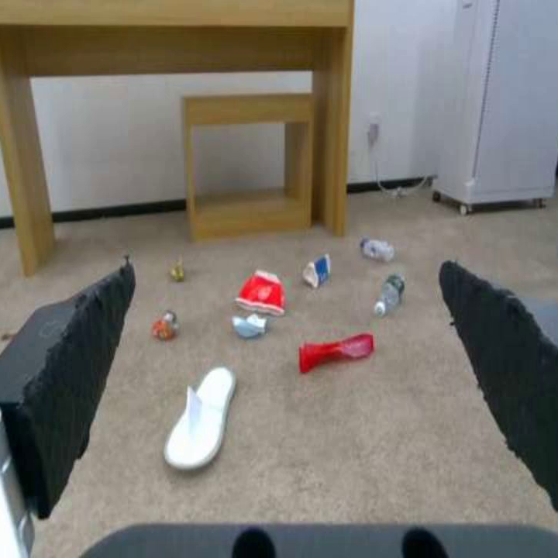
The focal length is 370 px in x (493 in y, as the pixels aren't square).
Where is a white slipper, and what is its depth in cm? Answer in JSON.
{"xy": [194, 440], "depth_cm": 72.0}
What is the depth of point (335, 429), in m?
0.781
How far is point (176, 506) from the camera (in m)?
0.645
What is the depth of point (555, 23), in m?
1.736
